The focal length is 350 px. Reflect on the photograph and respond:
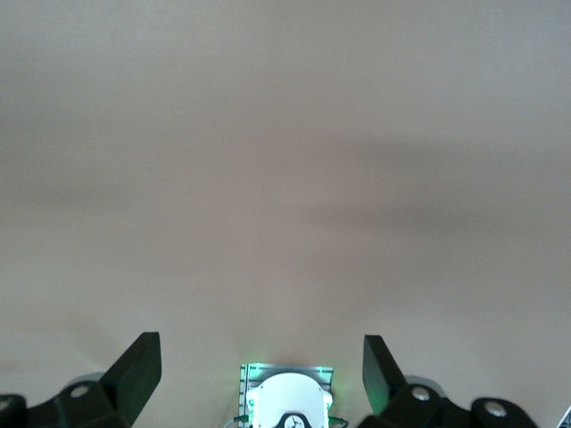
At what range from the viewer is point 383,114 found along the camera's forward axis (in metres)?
0.52

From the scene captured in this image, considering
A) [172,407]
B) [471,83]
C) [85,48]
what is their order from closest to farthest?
[85,48]
[471,83]
[172,407]

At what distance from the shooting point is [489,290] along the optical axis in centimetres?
65.4

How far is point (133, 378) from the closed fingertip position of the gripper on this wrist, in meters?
0.06

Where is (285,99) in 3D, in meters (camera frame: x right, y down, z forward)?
(-0.003, -0.169, 0.503)

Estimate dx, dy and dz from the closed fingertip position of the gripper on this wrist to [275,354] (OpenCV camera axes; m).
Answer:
(-0.015, 0.225, 0.542)

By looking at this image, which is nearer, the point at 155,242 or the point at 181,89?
the point at 181,89

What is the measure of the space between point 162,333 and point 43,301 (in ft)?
0.74

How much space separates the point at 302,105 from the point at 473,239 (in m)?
0.38

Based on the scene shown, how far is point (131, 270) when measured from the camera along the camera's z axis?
2.014 feet

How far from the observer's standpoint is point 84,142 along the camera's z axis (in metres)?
0.52

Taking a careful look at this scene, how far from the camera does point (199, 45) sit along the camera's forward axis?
1.543 ft

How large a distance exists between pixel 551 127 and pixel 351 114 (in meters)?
0.32

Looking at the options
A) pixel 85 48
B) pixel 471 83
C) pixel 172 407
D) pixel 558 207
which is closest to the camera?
pixel 85 48

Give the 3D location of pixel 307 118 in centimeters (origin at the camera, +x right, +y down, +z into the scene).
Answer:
(2.9, -14.5, 51.5)

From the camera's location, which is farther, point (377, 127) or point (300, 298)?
point (300, 298)

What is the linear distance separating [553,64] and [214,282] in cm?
63.3

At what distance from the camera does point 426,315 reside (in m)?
0.67

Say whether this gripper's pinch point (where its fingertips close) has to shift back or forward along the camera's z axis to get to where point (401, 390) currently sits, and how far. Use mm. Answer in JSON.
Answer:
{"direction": "back", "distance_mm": 56}

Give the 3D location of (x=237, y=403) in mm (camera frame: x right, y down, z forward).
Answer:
(-111, 419, 763)

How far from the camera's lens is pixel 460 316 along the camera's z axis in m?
0.68

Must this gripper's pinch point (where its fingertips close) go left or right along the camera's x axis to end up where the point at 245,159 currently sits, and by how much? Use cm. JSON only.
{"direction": "left", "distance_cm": 5.4}

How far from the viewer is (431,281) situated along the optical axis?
2.105ft

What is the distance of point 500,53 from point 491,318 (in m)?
0.49

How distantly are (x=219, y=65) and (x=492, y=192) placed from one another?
0.48 meters

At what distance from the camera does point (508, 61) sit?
0.49m

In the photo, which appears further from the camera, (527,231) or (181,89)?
(527,231)
